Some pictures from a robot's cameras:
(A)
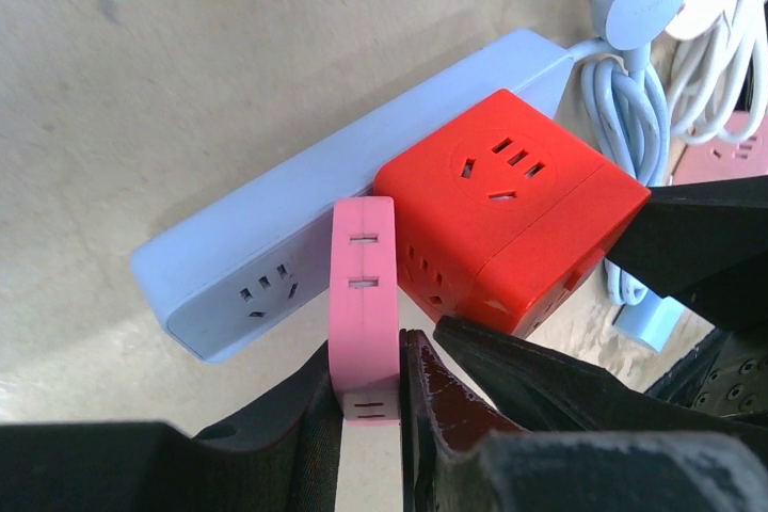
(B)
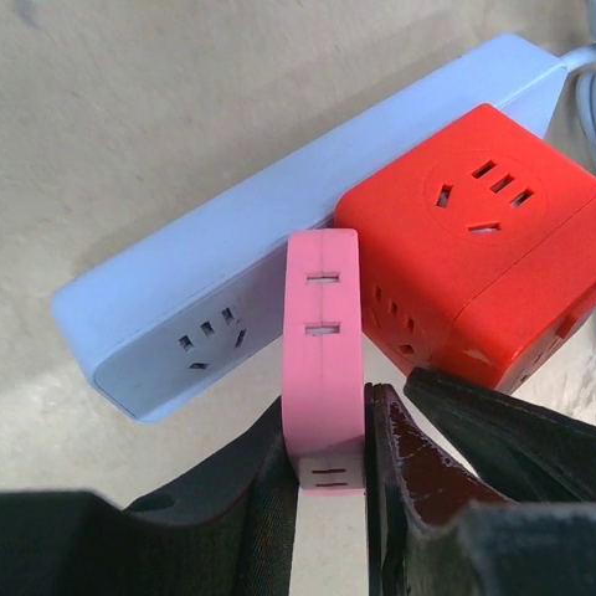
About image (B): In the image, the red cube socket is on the right.
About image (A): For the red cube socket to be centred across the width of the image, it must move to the left.
